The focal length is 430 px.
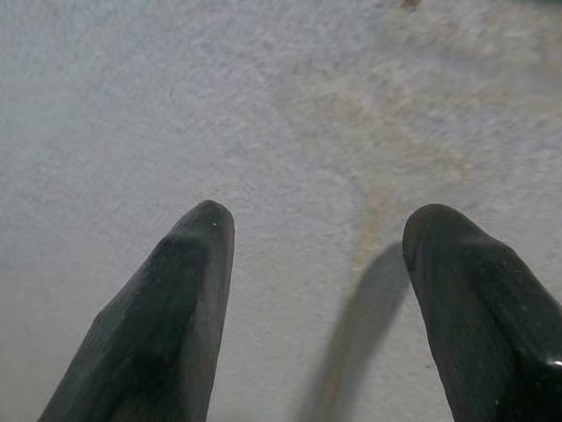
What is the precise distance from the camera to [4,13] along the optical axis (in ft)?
0.492

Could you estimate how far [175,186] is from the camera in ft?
0.511

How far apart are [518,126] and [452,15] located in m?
0.029

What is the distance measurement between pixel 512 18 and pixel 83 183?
166 mm

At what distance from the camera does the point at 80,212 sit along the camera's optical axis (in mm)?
196

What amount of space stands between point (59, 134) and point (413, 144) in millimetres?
140

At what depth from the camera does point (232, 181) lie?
0.142 m

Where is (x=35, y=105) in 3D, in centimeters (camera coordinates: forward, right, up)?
(17.0, -9.9, 4.2)

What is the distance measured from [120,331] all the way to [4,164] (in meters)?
0.185

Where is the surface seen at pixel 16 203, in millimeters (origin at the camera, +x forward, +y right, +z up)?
(220, -137, 4)

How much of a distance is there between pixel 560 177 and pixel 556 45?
3.0cm

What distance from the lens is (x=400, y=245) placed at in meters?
0.126

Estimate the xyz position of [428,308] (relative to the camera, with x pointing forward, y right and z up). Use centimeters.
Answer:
(9.2, 3.2, -2.1)

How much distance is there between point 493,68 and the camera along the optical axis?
0.299 ft

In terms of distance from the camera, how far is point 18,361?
1.188 ft

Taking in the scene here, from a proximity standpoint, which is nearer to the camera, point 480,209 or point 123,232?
point 480,209

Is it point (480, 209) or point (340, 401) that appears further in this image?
point (340, 401)

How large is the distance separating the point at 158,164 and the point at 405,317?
0.329ft

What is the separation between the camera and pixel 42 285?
0.260m

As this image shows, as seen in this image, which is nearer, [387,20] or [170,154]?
[387,20]

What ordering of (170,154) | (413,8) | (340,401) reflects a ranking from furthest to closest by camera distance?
(340,401) > (170,154) > (413,8)

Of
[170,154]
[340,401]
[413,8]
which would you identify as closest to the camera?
[413,8]

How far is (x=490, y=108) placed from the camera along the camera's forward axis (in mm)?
96
